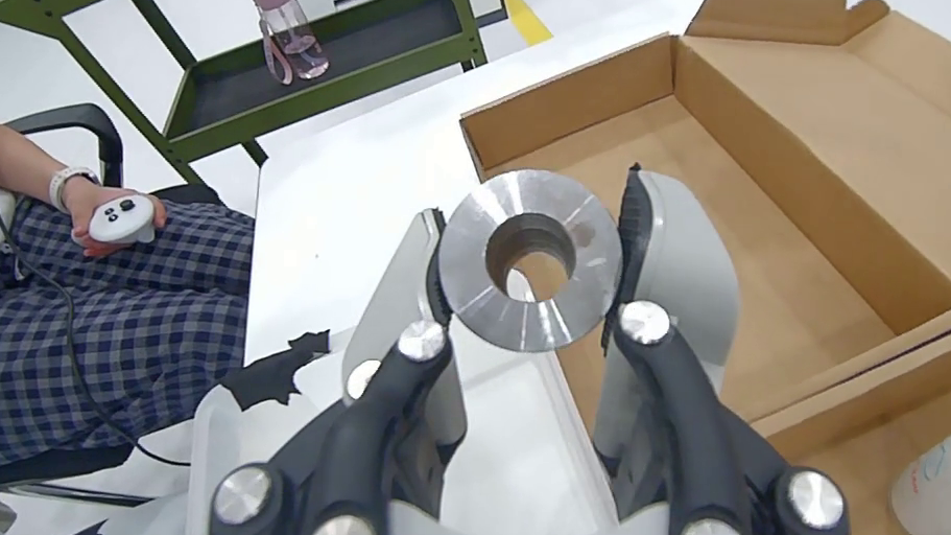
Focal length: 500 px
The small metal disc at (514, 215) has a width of four centimetres.
